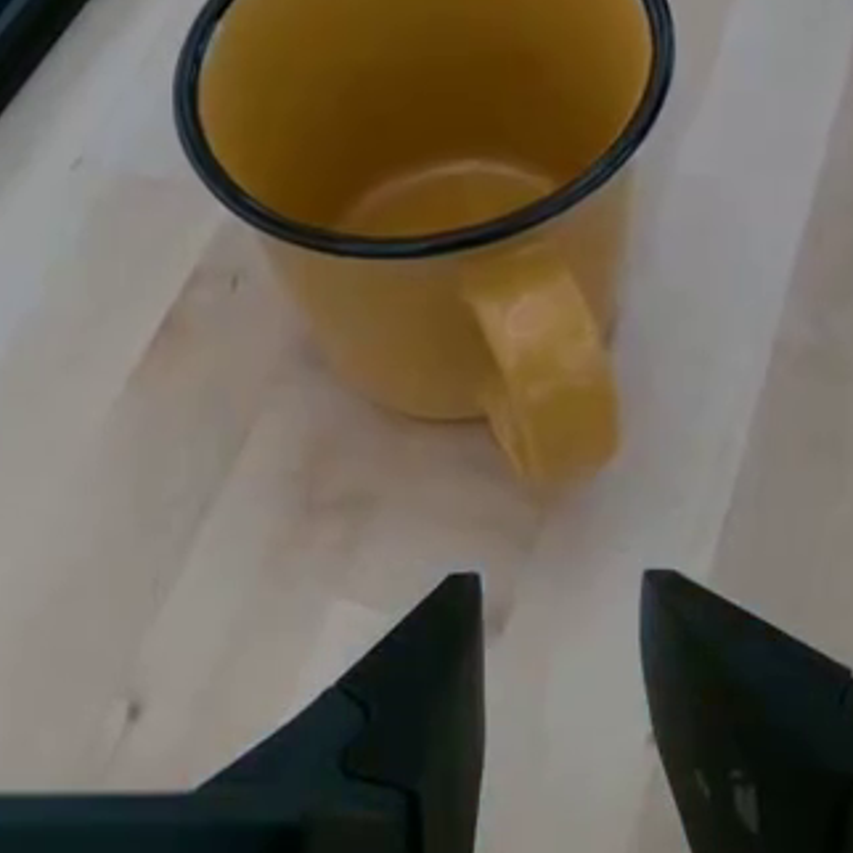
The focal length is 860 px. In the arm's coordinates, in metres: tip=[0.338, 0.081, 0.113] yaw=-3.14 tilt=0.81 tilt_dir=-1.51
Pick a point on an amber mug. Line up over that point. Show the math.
Amber mug: pixel (427, 189)
Going straight down, the gripper lands at: (546, 738)
Gap right in the image: about -0.034 m
Gap up in the image: about 0.172 m
Image right, in the arm's axes = (cos(yaw), sin(yaw)) = (cos(-3.14), sin(-3.14)) = (-1.000, -0.002)
Image up, in the arm's axes = (-sin(yaw), cos(yaw)) = (0.002, -1.000)
Move = gap right * image right + gap up * image up = -0.034 * (-1.000, -0.002) + 0.172 * (0.002, -1.000) = (0.034, -0.172) m
Goal = tip + move = (0.338, 0.081) + (0.034, -0.172) = (0.372, -0.091) m
Length of the move = sqrt(0.034^2 + (-0.172)^2) = 0.175 m
Lined up before moving (within 0.02 m)? 0.175 >= 0.02, so no
